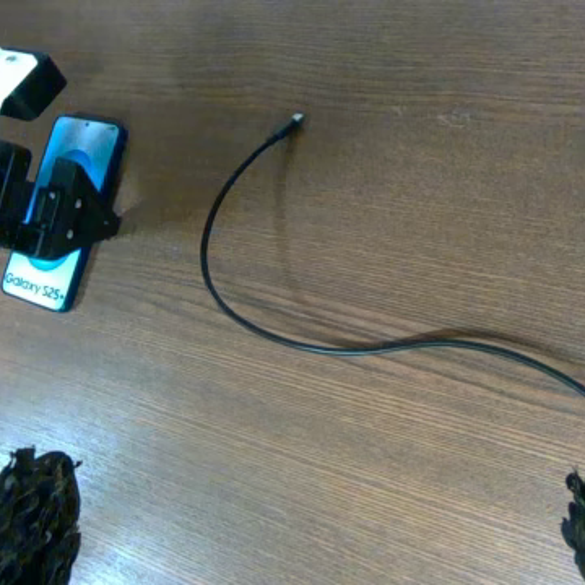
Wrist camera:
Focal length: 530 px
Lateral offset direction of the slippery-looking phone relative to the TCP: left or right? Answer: left
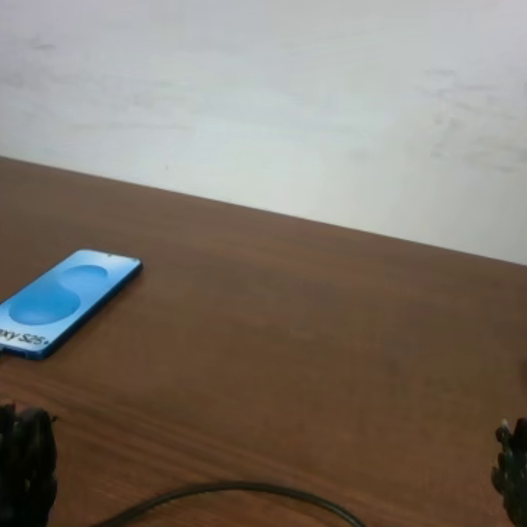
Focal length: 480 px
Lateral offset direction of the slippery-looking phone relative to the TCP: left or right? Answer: left
